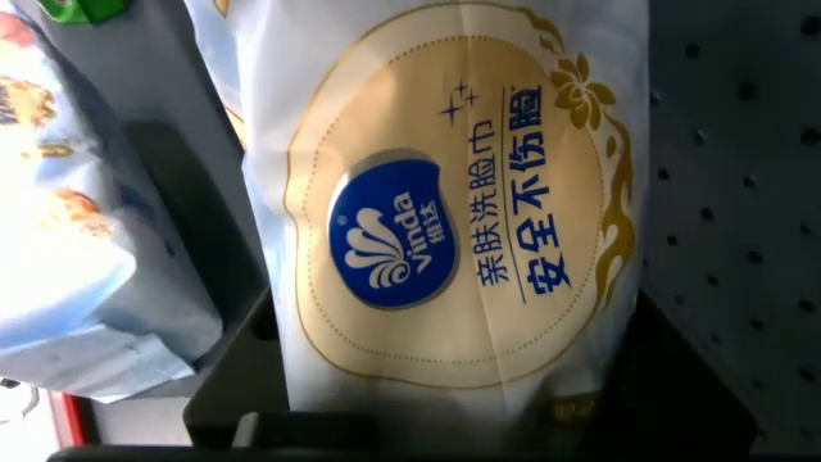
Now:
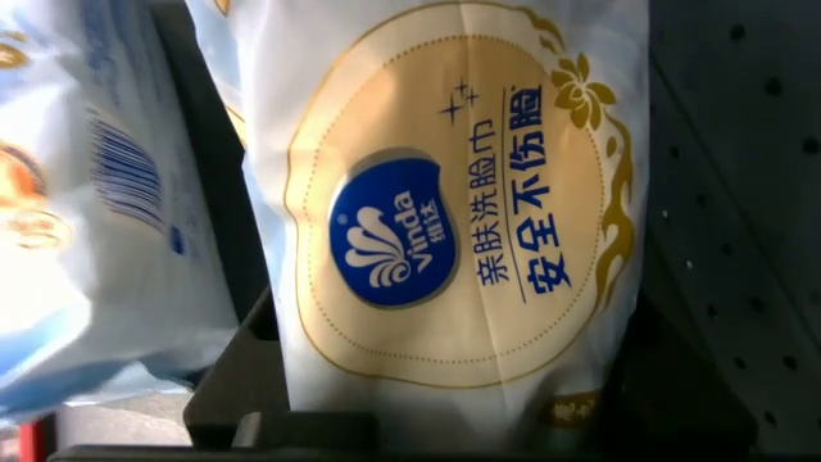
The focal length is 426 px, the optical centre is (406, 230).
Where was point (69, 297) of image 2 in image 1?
[122, 259]
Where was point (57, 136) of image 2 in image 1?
[96, 186]
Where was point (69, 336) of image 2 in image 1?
[125, 282]
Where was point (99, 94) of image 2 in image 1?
[111, 165]
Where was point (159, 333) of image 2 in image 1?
[170, 304]
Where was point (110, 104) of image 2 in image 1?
[118, 171]
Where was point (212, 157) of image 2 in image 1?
[181, 215]
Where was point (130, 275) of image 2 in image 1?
[149, 255]
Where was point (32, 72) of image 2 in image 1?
[76, 157]
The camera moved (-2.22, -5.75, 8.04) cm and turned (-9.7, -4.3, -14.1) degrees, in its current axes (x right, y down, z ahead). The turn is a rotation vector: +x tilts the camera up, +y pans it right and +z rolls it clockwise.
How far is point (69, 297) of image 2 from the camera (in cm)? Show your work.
Match in image 1: (122, 259)
Lens distortion: small
Corrected for the turn = (122, 259) rotated by (9.7, 4.3, 14.1) degrees = (172, 123)
Parallax in y = 123 - 297 = -174 px
Pixels from centre = 123 - 230 = -107 px
Depth = (focal length · move down - pixels from centre · move ahead) / parallax = (426 · (-5.75) - (-107) · 8.04) / (-174) = (-2449.5 - (-860.28)) / (-174) = -1589.22 / (-174) = 9.1 cm
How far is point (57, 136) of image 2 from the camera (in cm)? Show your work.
Match in image 1: (96, 186)
Lens distortion: small
Corrected for the turn = (96, 186) rotated by (9.7, 4.3, 14.1) degrees = (158, 44)
Parallax in x = 158 - 57 = 101 px
Pixels from centre = 158 - 406 = -248 px
Depth = (focal length · move right - pixels from centre · move ahead) / parallax = (426 · (-2.22) - (-248) · 8.04) / 101 = (-945.72 - (-1993.92)) / 101 = 1048.2 / 101 = 10.4 cm
